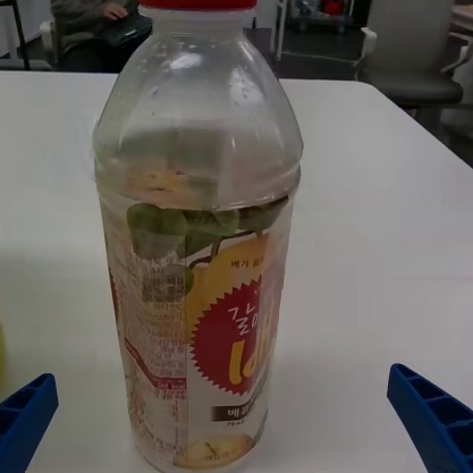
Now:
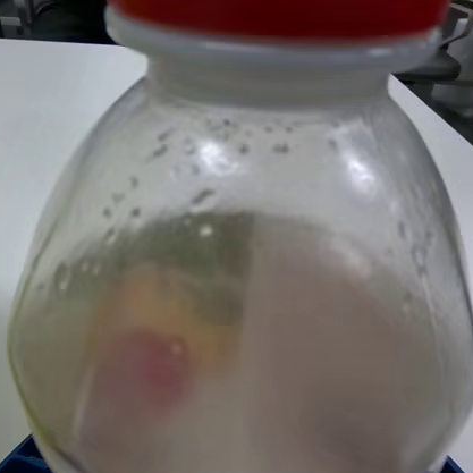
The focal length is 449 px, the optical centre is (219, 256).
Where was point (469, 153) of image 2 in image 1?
[441, 149]
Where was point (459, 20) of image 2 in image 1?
[462, 48]
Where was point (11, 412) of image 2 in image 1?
[60, 320]
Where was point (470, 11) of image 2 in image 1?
[470, 39]
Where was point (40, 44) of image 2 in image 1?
[71, 74]
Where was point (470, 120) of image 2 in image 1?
out of view
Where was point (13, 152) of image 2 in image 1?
[52, 155]
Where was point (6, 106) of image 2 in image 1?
[44, 121]
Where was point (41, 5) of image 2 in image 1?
[69, 45]
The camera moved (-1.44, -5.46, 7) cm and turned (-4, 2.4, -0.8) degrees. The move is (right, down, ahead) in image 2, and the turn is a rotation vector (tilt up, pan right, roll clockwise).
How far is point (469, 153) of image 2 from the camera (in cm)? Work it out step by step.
Match in image 1: (441, 149)
Lens distortion: small
With the camera's turn undone = (441, 149) rotated by (4, -2.4, 0.8) degrees = (424, 121)
Parallax in x = 424 − 469 = -45 px
Pixels from centre = 424 − 219 = 205 px
Depth = (focal length × move right − pixels from centre × move ahead) ÷ parallax = (449 × (-1.44) − 205 × 7) ÷ (-45) = (-646.56 − 1435) ÷ (-45) = -2081.56 ÷ (-45) = 46.3 cm
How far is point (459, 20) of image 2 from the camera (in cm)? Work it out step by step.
Match in image 1: (462, 48)
Lens distortion: small
With the camera's turn undone = (462, 48) rotated by (4, -2.4, 0.8) degrees = (449, 17)
Parallax in x = 449 − 459 = -10 px
Pixels from centre = 449 − 219 = 230 px
Depth = (focal length × move right − pixels from centre × move ahead) ÷ parallax = (449 × (-1.44) − 230 × 7) ÷ (-10) = (-646.56 − 1610) ÷ (-10) = -2256.56 ÷ (-10) = 225.7 cm
